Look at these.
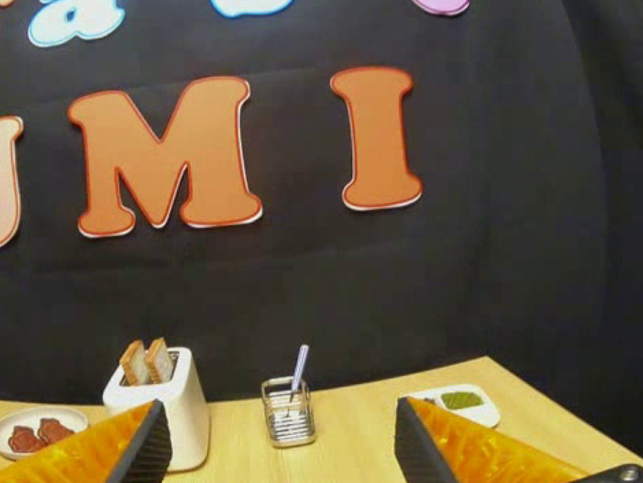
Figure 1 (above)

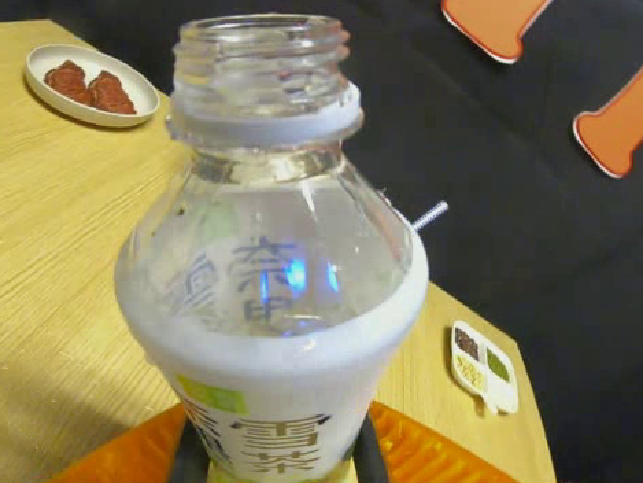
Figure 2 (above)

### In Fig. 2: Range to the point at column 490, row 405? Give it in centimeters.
around 52.8 cm

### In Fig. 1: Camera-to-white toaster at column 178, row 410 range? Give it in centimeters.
around 53.3 cm

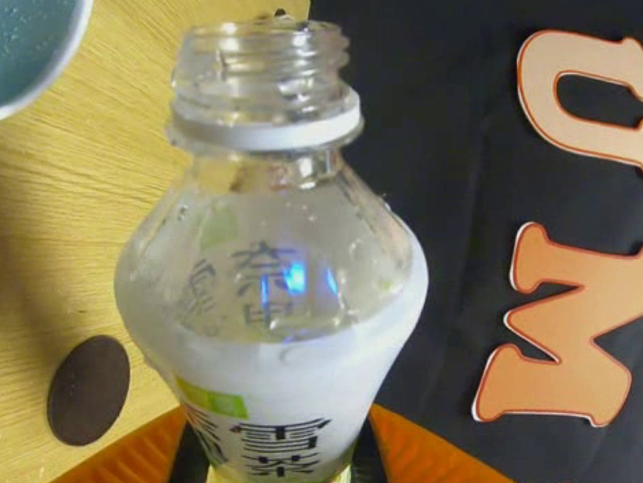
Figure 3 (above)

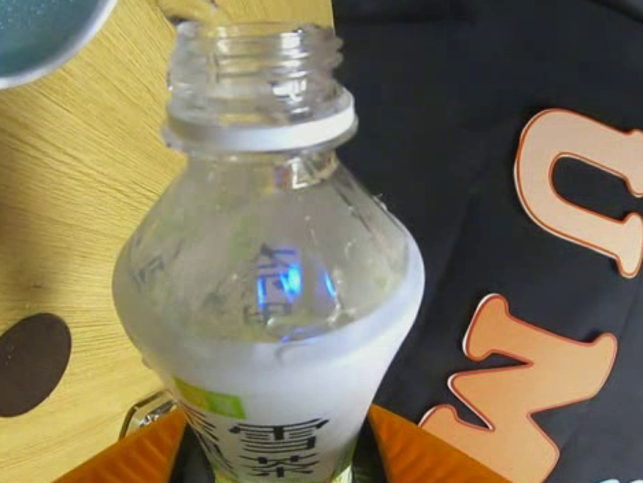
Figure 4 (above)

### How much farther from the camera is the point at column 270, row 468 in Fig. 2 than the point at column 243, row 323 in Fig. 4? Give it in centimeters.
3.3 cm

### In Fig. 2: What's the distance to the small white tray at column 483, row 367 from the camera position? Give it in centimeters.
around 58.5 cm

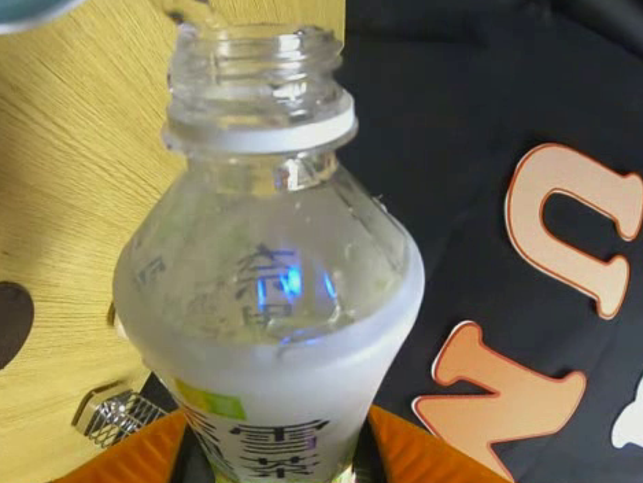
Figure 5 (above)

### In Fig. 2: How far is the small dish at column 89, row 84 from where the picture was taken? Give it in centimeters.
around 53.3 cm

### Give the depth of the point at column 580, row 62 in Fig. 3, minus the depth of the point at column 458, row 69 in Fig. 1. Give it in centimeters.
-15.0 cm

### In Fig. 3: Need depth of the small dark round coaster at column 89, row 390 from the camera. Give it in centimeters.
around 28.3 cm

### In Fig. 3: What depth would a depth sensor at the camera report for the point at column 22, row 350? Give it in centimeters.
around 21.3 cm

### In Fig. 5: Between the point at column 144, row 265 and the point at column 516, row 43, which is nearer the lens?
the point at column 144, row 265

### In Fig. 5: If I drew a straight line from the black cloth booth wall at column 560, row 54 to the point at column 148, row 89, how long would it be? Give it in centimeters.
around 88.8 cm

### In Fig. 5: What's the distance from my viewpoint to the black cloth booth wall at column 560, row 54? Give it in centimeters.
around 80.6 cm

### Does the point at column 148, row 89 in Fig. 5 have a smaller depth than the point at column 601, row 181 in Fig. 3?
yes

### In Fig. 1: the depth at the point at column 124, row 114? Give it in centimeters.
around 75.6 cm

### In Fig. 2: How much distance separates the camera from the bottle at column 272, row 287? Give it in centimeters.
around 7.1 cm

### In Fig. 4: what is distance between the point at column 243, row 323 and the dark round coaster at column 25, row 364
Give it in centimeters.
around 29.5 cm

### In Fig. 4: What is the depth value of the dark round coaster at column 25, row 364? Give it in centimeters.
around 26.6 cm

